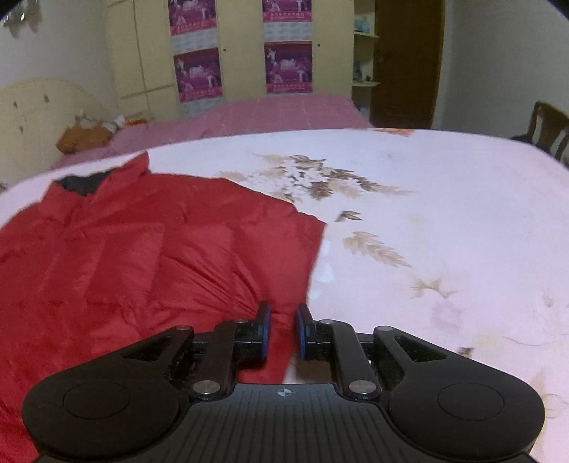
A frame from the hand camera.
Is the spot at pixel 322,308 at less than 30 cm from the camera?
=> Yep
Which is the more faraway one, the spot at pixel 324,100 or the spot at pixel 194,128?
=> spot at pixel 324,100
Determine the distance from the spot at pixel 298,120 to the spot at pixel 410,218. Answer in cm. Leave out the unit.
=> 118.3
How far back from the lens is the spot at pixel 298,120 (cm)? Leave out the unit.
=> 122.8
